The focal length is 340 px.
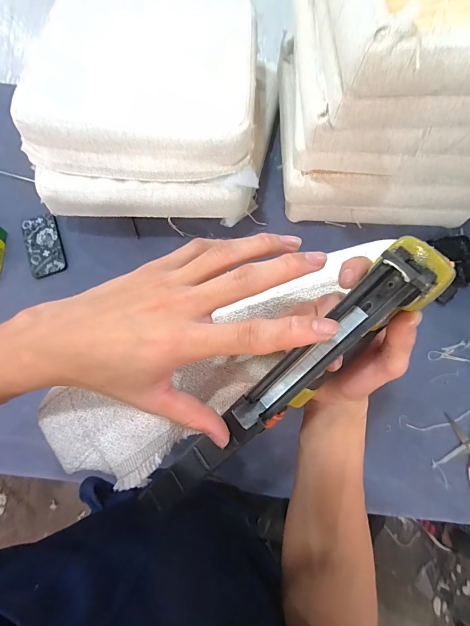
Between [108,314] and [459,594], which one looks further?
[459,594]

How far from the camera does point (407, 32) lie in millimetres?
394

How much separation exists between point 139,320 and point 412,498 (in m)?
0.722

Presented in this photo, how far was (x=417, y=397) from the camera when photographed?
0.740 meters

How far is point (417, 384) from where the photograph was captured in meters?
0.745

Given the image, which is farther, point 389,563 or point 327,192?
point 389,563

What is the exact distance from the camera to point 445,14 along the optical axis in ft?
1.338

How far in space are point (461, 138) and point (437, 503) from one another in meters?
0.681

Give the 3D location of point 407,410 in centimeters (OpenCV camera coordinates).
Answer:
(36.5, 20.6, 72.9)

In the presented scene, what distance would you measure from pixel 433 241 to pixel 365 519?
2.351 feet

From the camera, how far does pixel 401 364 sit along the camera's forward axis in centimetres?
26.8

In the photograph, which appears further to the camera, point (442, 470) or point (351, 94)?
point (442, 470)

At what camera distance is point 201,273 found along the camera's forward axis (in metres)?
0.223

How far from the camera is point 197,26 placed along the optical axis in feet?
2.421

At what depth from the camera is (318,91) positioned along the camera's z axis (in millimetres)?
581

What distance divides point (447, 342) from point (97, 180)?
0.835 m

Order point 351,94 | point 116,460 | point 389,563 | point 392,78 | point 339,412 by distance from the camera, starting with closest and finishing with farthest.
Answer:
point 116,460, point 339,412, point 392,78, point 351,94, point 389,563

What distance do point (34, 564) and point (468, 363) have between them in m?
0.850

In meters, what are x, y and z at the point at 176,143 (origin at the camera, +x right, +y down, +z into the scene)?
(-0.111, -0.322, 0.636)

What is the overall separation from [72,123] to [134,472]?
64.1cm

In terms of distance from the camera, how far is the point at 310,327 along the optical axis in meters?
0.194

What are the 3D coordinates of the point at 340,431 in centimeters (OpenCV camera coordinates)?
(10.0, 11.2, 32.5)

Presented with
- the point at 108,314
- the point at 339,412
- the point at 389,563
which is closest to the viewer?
the point at 108,314
